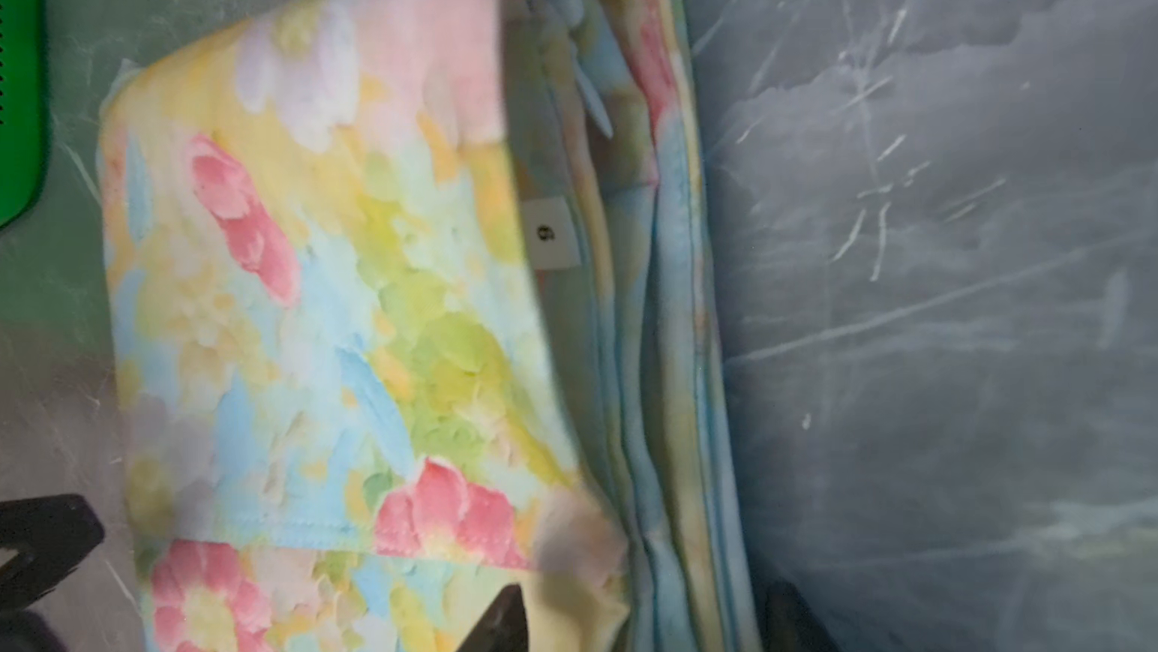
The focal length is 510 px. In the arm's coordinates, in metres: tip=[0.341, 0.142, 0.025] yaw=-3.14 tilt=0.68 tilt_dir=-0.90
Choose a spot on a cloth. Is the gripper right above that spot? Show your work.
Cloth: at (410, 277)
Where the gripper would land: (640, 610)
Error right in the picture ≈ -0.039 m
Error up in the picture ≈ 0.059 m
Picture right, in the arm's axes = (cos(yaw), sin(yaw)) = (cos(-3.14), sin(-3.14)) = (-1.000, -0.002)
Picture up, in the arm's axes = (-sin(yaw), cos(yaw)) = (0.002, -1.000)
Move = error right · picture right + error up · picture up = -0.039 · (-1.000, -0.002) + 0.059 · (0.002, -1.000) = (0.039, -0.059) m
New position = tip + move = (0.341, 0.142) + (0.039, -0.059) = (0.380, 0.083) m
Length of the move = √(0.039² + (-0.059)²) = 0.071 m
Lined up (within 0.02 m)? 0.071 ≥ 0.02, so no
